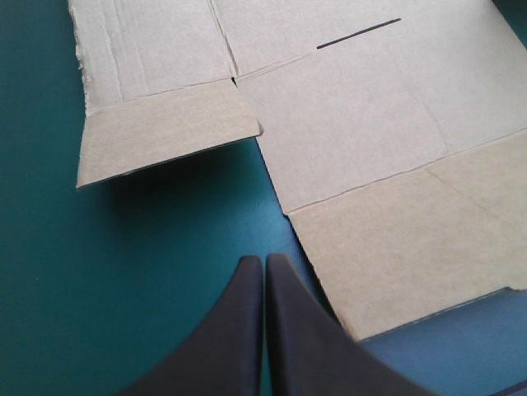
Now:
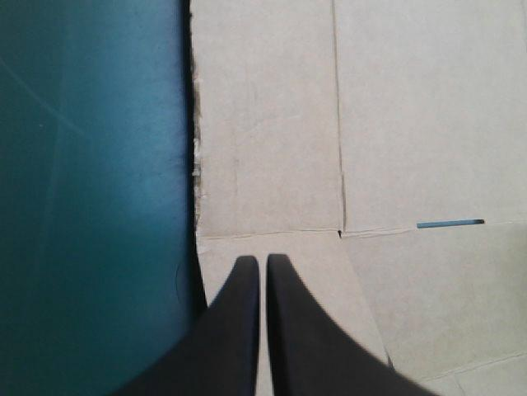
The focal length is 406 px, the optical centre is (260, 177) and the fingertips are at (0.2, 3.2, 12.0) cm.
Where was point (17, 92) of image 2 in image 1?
out of view
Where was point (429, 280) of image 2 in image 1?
[349, 87]
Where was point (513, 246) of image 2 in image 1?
[454, 26]
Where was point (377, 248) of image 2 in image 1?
[278, 79]
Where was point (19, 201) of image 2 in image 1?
out of view
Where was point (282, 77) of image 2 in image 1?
out of view
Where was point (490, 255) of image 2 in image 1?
[423, 44]
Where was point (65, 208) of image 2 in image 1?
out of view
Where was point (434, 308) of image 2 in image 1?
[365, 110]
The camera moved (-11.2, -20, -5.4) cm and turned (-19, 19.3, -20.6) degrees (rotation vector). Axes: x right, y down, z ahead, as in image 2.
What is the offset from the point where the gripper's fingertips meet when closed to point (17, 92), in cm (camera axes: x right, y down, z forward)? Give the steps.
Same point in image 1: out of view, so can't triangulate
Depth ≈ 21.2 cm
Right of the camera ≈ -12.5 cm
Down from the camera ≈ -4.4 cm
From the fingertips = (right, down, depth) − fingertips = (-12.5, -4.4, 21.2) − (0.2, 3.2, 12.0) = (-12.7, -7.6, 9.2) cm
Would closing now pinch that exact spot? no
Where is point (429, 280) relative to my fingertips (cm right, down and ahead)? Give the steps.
Same point in image 1: (349, 87)
Lens distortion: small
Corrected for the turn = (349, 87) rotated by (19, -19.3, 20.6) degrees = (269, -46)
Disparity in y = -46 − 280 = -326 px
Pixels from centre = -46 − 177 = -223 px
Depth = (focal length × move down − pixels from centre × move ahead) / disparity = (406 × (-20) − (-223) × (-5.4)) / (-326) = (-8120 − 1204.2) / (-326) = -9324.2 / (-326) = 28.6 cm
Right of the camera ≈ 11.8 cm
Down from the camera ≈ 7.1 cm
From the fingertips = (right, down, depth) − fingertips = (11.8, 7.1, 28.6) − (0.2, 3.2, 12.0) = (11.6, 3.9, 16.6) cm
Would closing now pinch that exact spot? no
